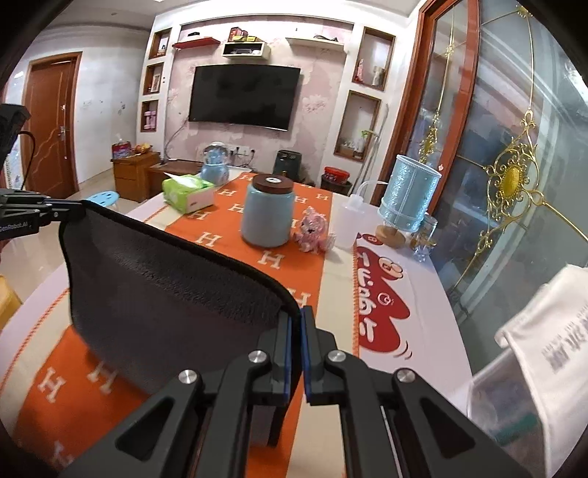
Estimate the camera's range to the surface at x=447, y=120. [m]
0.69 m
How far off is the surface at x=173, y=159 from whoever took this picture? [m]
2.22 m
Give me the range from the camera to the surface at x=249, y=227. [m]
0.47 m
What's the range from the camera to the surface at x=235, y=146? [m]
2.06 m
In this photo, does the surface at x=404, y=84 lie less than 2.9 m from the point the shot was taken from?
yes
